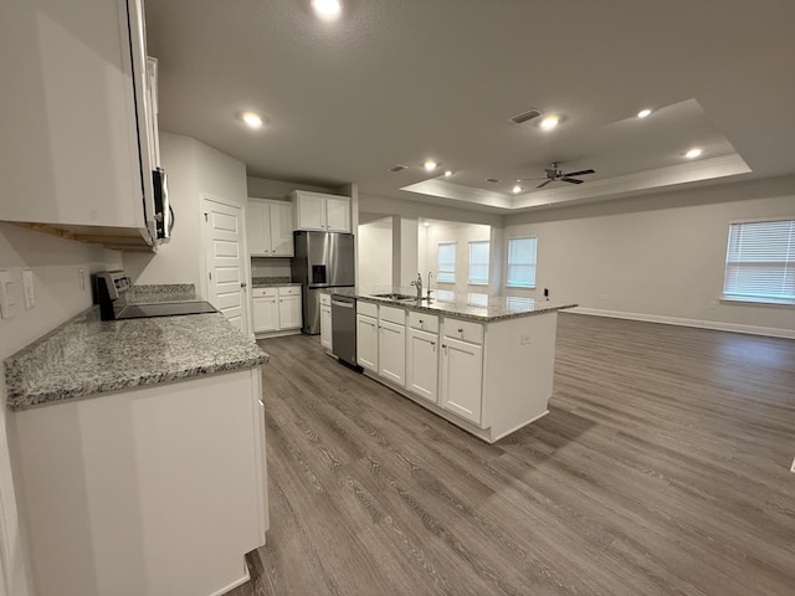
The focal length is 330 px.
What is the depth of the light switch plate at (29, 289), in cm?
105.3
